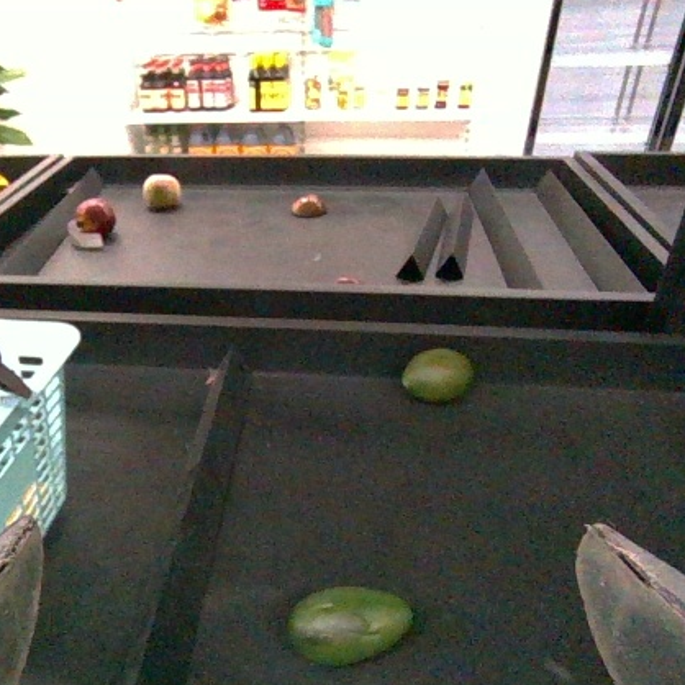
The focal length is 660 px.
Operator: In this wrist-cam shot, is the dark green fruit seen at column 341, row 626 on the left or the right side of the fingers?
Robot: Right.
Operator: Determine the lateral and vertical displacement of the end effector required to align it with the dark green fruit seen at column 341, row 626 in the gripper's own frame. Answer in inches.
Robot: 2.3 inches right, 13.5 inches down.
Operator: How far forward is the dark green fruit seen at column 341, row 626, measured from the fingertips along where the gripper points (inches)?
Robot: Roughly 10.9 inches.
